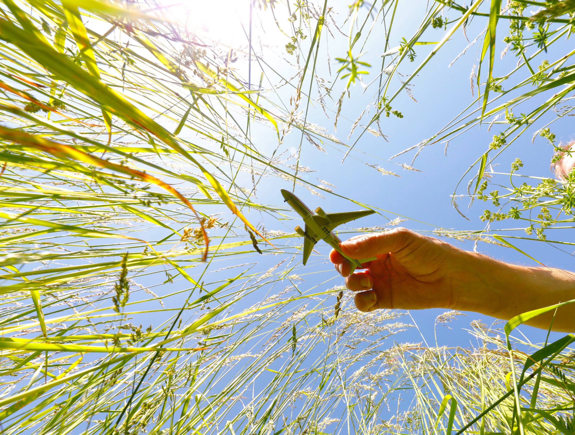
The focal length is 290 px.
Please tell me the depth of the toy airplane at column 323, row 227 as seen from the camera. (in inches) 9.7 inches.
